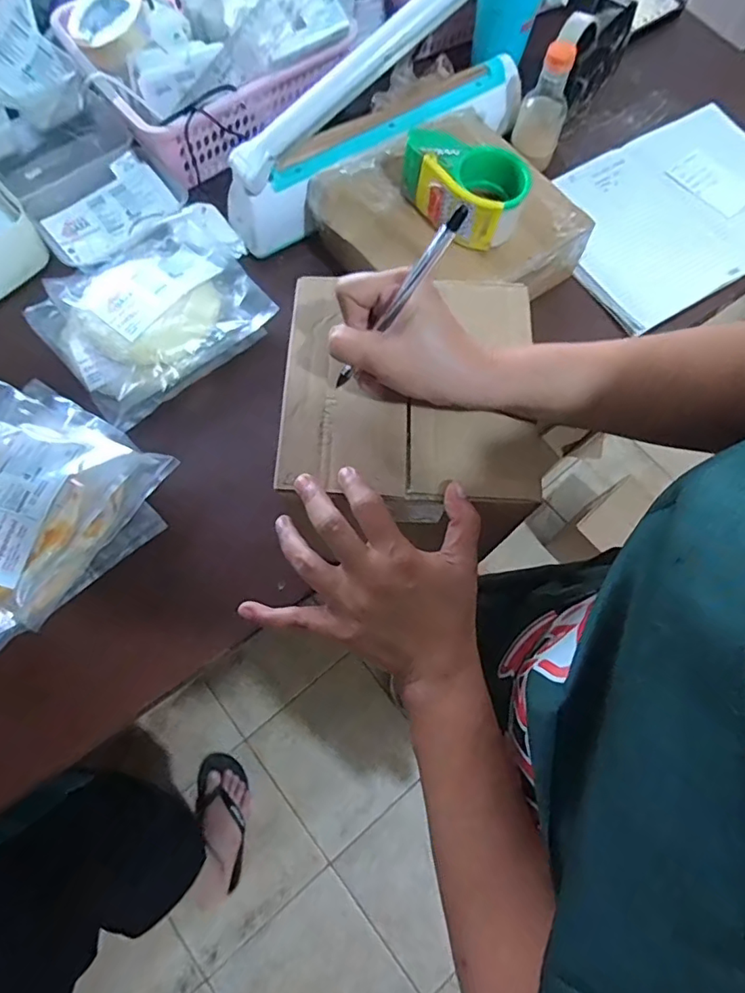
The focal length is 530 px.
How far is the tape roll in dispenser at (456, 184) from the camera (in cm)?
56.9
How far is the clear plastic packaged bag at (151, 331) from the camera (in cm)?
61.8
